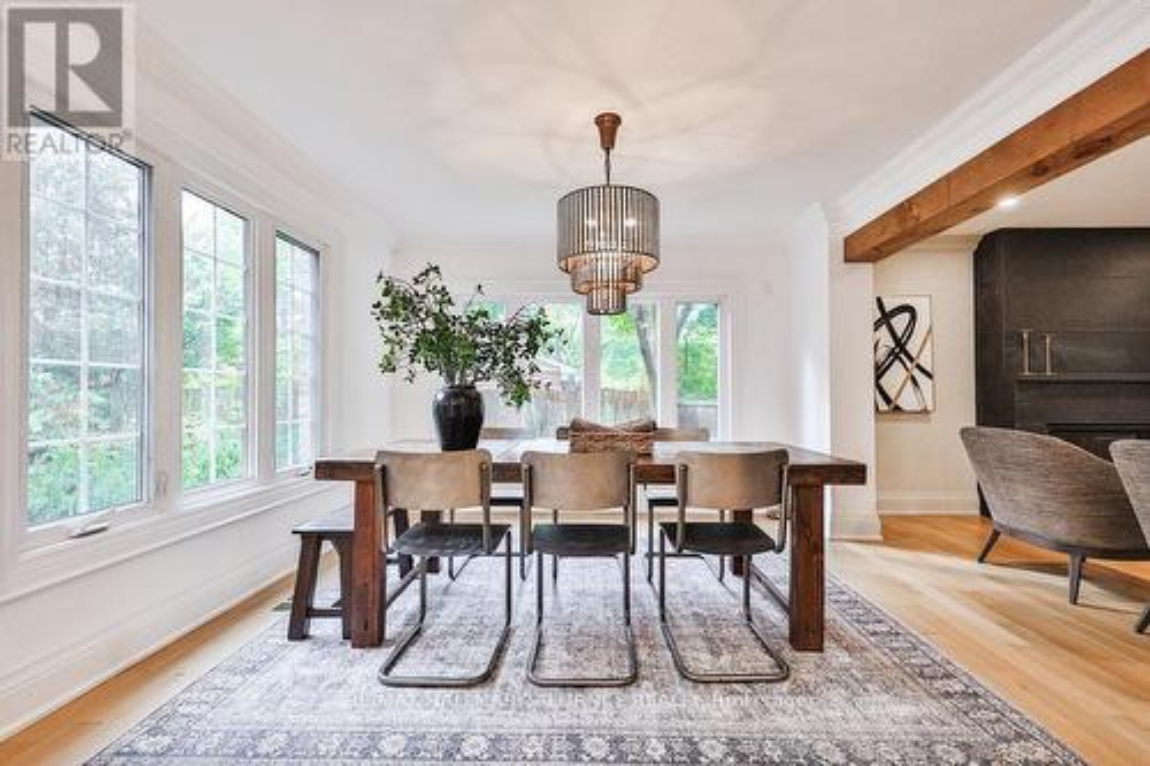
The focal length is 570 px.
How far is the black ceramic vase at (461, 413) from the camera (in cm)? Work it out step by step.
Edges: (458, 383), (458, 451)
Physical size ≈ 31.6 cm
Size in pixels = 451 - 383 = 68 px
Distance from the camera = focal length * physical size / size in pixels = 570 * 31.6 / 68 = 264.9 cm
